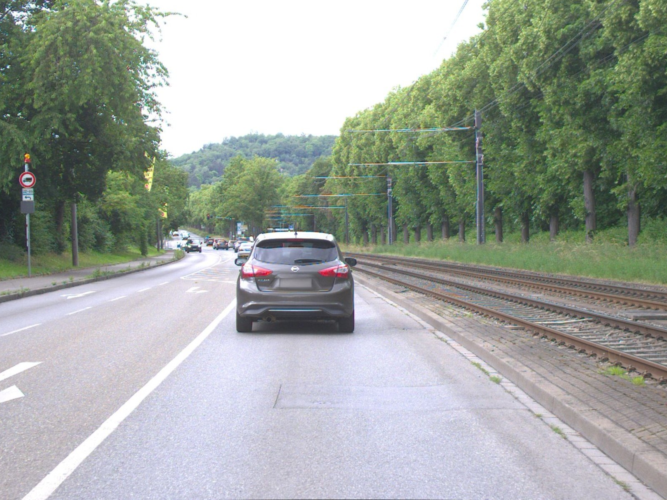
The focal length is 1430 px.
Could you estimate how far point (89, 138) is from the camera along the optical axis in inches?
2515

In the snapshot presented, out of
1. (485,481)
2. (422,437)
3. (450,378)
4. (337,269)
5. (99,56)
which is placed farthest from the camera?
(99,56)

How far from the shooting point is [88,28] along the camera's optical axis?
55.4 metres

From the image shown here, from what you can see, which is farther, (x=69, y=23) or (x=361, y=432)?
(x=69, y=23)

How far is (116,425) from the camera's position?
11004 mm

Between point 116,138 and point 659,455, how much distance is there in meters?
54.6

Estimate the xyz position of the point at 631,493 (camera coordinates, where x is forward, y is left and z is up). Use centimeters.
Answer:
(833, -174, -141)

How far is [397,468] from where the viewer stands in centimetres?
919

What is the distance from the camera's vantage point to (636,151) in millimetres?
54983

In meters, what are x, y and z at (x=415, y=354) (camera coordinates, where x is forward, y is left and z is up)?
(17.69, -1.02, -1.29)

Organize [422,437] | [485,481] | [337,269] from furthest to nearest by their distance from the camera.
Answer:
1. [337,269]
2. [422,437]
3. [485,481]

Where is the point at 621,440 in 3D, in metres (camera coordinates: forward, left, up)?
(9.63, -1.94, -1.28)

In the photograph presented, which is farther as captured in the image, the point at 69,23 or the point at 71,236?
the point at 71,236

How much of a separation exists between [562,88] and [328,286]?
44.3 meters

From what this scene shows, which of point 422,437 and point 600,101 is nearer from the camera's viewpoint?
point 422,437

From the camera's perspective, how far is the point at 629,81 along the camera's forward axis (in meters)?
49.5

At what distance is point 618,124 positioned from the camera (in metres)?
57.0

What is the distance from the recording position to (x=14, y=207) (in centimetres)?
6220

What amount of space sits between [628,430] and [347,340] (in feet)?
33.4

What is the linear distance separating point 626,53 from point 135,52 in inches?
799

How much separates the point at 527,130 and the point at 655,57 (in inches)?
1027

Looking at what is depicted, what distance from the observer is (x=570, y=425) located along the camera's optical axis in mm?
11334

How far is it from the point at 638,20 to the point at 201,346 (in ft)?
107
